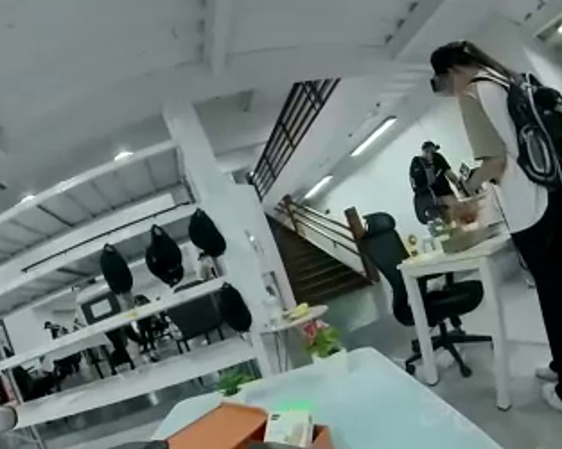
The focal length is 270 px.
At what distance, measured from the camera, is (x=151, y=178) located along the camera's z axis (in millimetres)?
1752

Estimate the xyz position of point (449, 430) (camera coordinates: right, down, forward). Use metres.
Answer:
(0.266, 0.268, 0.308)

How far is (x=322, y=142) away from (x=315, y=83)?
3.183 feet

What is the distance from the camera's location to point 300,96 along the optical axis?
4922 millimetres

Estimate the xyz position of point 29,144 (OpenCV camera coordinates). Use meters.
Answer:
(-1.985, -0.831, 1.717)

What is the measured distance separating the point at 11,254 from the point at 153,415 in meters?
1.768

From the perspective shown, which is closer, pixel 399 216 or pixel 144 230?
pixel 144 230

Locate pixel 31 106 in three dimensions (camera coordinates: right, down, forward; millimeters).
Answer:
(-1844, -1100, 1620)

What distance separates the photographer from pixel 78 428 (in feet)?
4.886

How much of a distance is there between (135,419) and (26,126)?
8.821 ft

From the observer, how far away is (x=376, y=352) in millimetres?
691

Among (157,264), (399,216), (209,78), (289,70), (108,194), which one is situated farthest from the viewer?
(399,216)

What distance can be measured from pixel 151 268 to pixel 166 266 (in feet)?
0.246

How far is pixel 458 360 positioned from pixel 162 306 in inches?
73.21

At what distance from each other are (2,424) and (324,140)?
202.57 inches

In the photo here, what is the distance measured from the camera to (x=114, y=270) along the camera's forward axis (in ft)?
3.857

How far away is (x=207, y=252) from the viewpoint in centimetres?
136.5

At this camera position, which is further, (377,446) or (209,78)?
(209,78)

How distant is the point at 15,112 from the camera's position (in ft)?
5.054

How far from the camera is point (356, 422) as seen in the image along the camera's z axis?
1.298ft

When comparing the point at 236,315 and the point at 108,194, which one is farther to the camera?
the point at 108,194

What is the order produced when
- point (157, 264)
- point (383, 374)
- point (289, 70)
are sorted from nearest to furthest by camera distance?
1. point (383, 374)
2. point (157, 264)
3. point (289, 70)

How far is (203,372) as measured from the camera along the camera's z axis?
119.0cm
